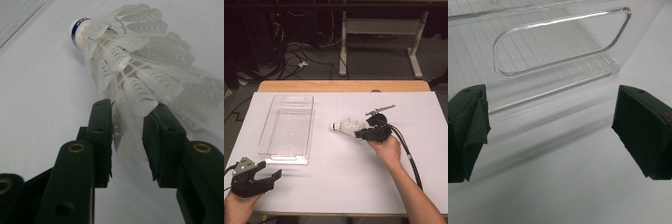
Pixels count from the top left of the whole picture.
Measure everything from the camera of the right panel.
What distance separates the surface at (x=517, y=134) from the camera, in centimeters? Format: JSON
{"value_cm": 14.2}
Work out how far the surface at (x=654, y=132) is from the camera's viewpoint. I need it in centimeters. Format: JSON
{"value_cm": 8.3}
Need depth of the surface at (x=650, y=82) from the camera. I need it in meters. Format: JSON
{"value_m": 0.199}
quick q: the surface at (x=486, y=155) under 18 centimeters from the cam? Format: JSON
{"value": true}
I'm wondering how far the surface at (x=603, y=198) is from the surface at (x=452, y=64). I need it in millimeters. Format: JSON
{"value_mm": 119}
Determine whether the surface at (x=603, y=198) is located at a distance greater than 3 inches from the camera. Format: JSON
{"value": true}
